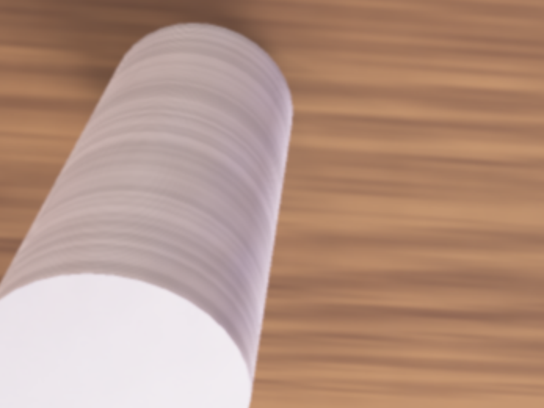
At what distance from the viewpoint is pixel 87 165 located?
0.125 metres

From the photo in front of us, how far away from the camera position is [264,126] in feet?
0.477

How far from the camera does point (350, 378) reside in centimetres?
20.6

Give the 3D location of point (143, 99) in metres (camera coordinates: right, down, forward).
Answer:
(-0.019, -0.016, 0.138)

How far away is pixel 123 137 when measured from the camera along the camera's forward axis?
0.422 feet

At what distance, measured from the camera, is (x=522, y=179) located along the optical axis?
17.3 cm

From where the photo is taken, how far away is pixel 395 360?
0.202 meters

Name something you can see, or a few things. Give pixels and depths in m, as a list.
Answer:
- cylinder [146, 265]: 0.105 m

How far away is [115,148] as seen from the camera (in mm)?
126

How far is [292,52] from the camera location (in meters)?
0.163

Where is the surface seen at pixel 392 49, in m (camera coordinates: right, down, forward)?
(0.022, -0.028, 0.160)
